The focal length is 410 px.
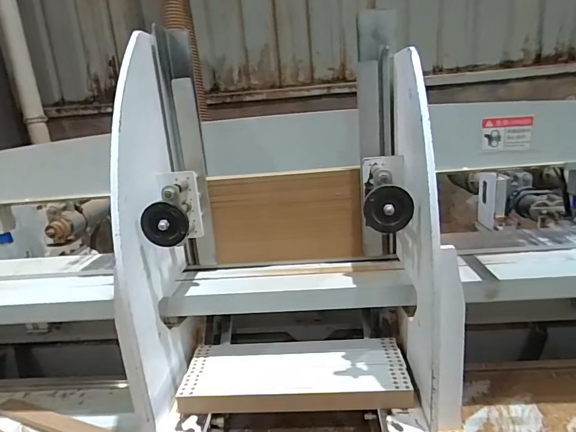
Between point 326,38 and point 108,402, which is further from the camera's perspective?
point 326,38

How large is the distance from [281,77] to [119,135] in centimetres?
200.8

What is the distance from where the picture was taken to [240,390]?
0.755 m

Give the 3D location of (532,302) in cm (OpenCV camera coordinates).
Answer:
(69.9, 24.8, 116.0)

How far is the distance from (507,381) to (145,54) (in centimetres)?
101.7

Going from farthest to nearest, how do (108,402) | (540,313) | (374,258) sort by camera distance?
(540,313), (108,402), (374,258)

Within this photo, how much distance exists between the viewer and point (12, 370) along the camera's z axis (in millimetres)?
1237

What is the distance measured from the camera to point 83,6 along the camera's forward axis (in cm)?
237.4

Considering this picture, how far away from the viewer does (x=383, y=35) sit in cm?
79.7

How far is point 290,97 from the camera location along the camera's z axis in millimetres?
2434

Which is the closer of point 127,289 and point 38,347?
point 127,289

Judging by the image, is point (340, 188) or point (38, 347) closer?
point (340, 188)

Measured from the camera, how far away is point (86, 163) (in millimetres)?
1022

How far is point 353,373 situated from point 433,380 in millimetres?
166

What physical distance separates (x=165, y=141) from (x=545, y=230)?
904 millimetres

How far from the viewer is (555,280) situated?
3.744 ft

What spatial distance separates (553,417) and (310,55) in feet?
7.138

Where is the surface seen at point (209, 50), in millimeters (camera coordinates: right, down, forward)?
(-488, -1027, 2511)

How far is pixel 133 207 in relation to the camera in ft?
2.154

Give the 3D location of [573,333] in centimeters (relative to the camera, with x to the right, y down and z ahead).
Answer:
(91.1, 37.5, 129.5)

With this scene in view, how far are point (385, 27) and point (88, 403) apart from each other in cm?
106.0

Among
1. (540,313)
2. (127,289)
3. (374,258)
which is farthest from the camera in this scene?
(540,313)

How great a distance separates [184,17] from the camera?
2.041 m
